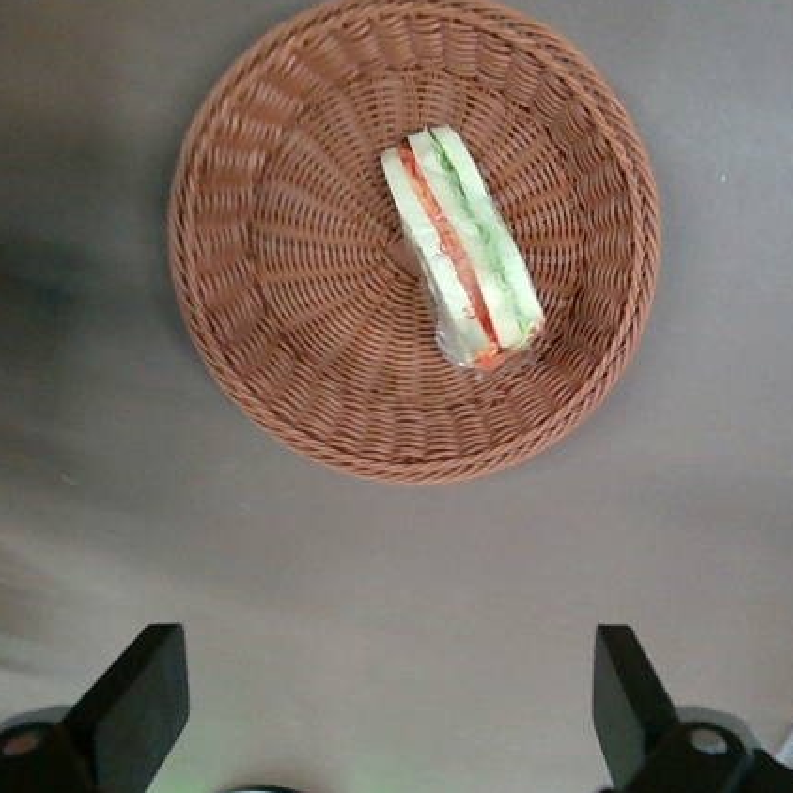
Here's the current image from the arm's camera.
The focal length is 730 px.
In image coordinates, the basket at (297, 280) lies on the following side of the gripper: left.
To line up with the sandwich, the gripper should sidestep right.
